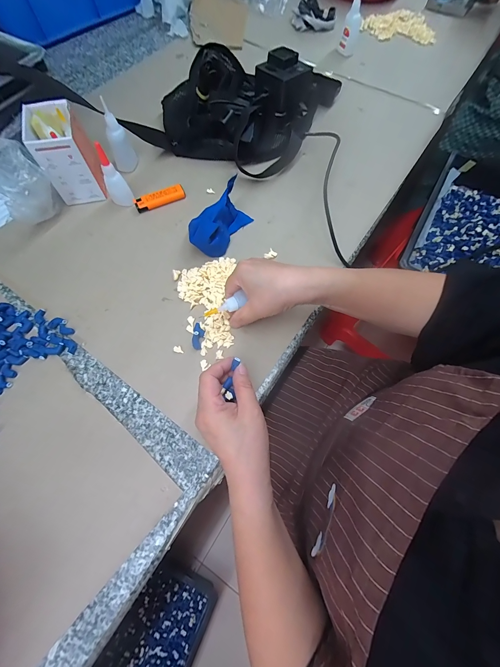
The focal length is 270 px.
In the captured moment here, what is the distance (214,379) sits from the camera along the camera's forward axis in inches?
10.83

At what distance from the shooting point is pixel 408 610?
157 millimetres

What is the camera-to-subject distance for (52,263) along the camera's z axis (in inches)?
15.88

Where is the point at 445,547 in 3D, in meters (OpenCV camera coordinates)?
(0.111, 0.122, 0.155)

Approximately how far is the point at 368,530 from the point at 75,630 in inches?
11.04

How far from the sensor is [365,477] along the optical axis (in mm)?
228

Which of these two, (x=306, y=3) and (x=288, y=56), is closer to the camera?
(x=288, y=56)

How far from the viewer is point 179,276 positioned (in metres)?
0.39

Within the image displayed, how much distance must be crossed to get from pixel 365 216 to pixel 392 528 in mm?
684

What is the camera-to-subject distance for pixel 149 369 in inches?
13.38

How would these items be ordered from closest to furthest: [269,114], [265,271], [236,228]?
[265,271] < [236,228] < [269,114]

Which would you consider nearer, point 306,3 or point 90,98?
point 90,98

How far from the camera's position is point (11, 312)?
1.199 feet

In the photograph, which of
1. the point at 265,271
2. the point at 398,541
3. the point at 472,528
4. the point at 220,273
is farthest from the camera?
the point at 220,273

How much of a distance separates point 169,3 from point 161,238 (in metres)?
0.70

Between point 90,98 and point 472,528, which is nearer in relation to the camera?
point 472,528

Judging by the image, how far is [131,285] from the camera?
0.39m

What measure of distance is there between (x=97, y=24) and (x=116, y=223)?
26.30 inches

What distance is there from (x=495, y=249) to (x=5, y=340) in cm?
96.2

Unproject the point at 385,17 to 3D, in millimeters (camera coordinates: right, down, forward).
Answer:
(330, -767, 662)

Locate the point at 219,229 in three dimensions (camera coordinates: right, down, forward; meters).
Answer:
(-0.042, -0.144, 0.378)

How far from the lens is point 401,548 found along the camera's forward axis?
0.17 m

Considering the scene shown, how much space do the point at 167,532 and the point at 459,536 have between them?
9.90 inches
